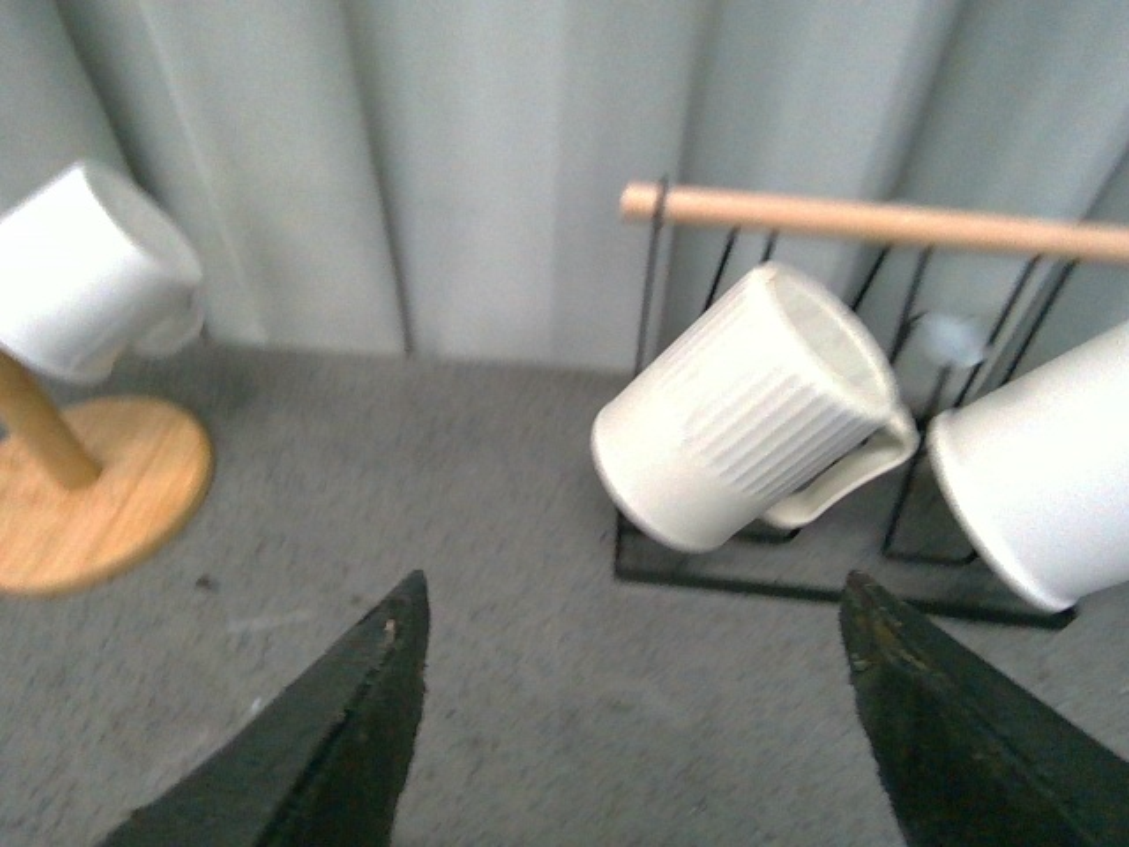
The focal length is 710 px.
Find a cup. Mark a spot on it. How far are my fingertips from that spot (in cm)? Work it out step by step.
Where the fingertips would meet: at (620, 589), depth ≈ 10.0 cm
Cup: at (770, 410), depth ≈ 24.3 cm
Forward = object depth − fingertip depth = 24.3 − 10.0 = 14.3 cm
Right of the fingertips ≈ 6.3 cm
Down from the fingertips ≈ -3.0 cm
Straight-line distance = √(forward² + right² + down²) = √(14.3² + 6.3² + (-3.0)²) = 15.9 cm
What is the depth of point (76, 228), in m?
0.28
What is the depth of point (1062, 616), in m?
0.34
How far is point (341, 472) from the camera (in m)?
0.40
